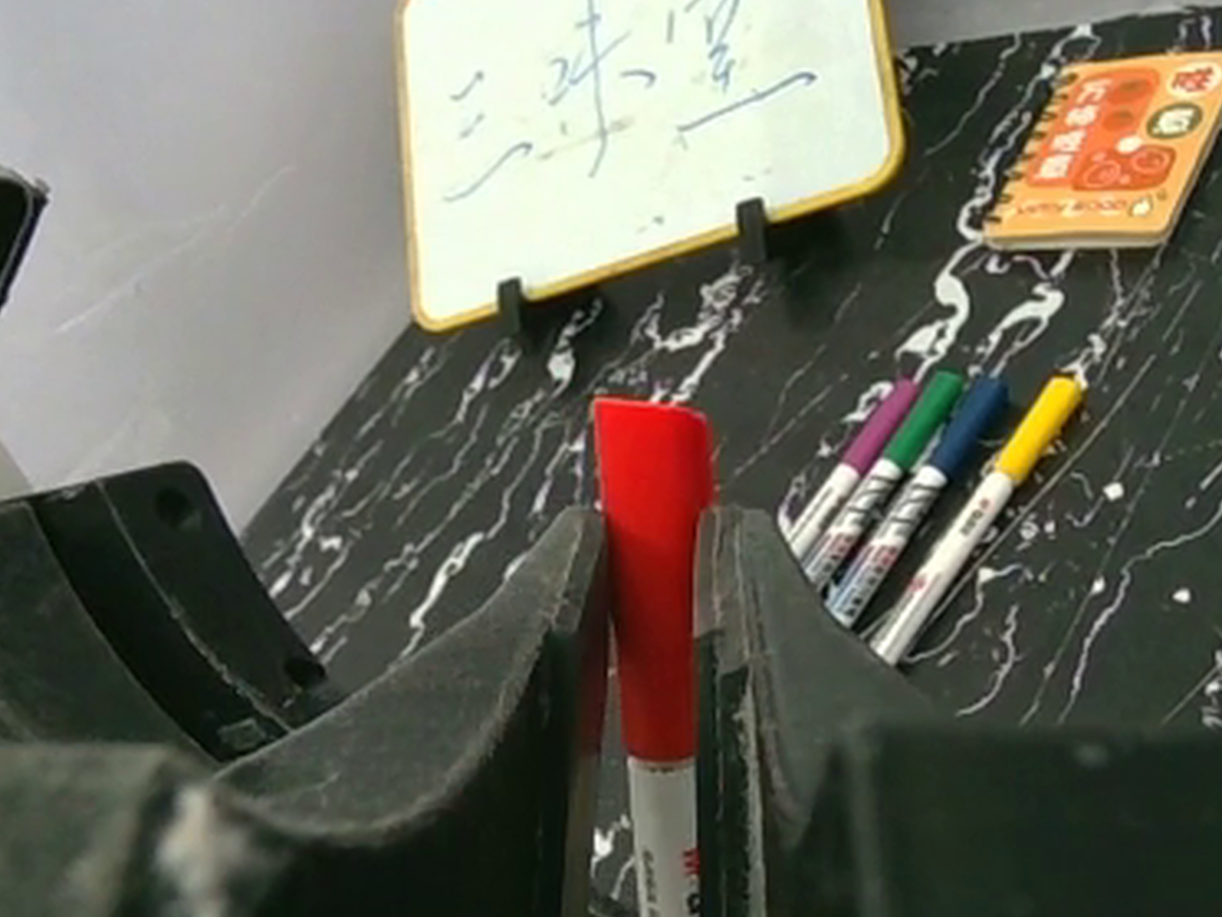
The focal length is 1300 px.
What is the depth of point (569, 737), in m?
0.080
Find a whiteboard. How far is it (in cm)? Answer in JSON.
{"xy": [655, 60], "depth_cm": 64.3}
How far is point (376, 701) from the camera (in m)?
0.087
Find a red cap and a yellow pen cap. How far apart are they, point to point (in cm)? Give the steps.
Red cap: pixel (648, 448), depth ≈ 14.4 cm
Yellow pen cap: pixel (1059, 399), depth ≈ 44.1 cm
Offset in the image plane ≈ 12.2 cm
Depth offset = 44.1 - 14.4 = 29.7 cm
Total distance = sqrt(offset in the image plane^2 + depth offset^2) = sqrt(12.2^2 + 29.7^2) = 32.1 cm
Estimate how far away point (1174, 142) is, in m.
0.500
